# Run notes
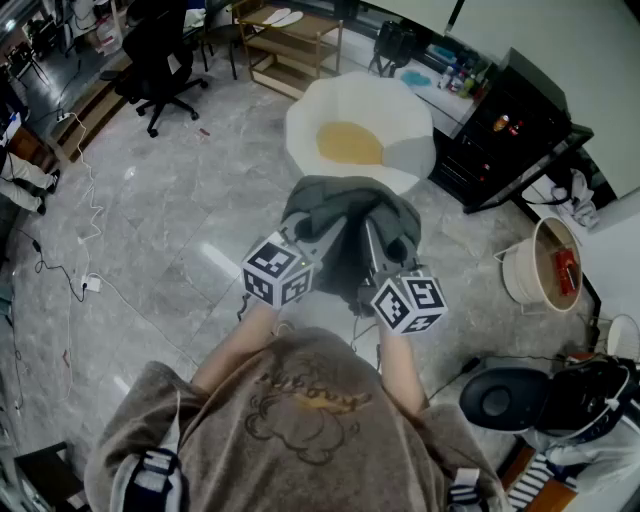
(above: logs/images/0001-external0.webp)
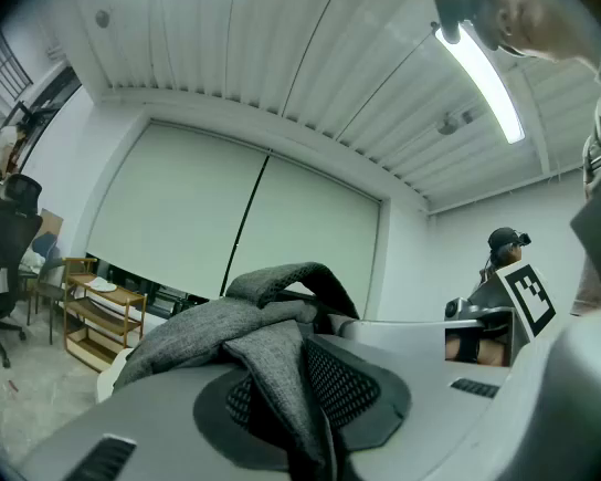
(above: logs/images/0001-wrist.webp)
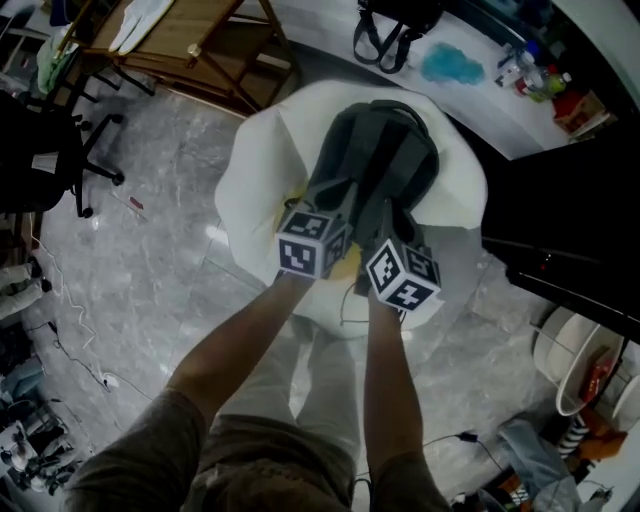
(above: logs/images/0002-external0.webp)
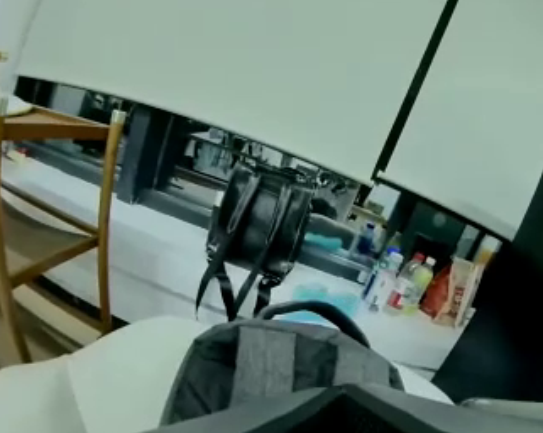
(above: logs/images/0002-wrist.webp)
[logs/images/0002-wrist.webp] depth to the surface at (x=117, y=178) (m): 0.96
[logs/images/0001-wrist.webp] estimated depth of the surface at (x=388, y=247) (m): 2.00
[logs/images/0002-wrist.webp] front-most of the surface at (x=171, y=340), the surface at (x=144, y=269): surface at (x=171, y=340)
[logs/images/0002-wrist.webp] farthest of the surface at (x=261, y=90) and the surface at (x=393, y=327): surface at (x=261, y=90)
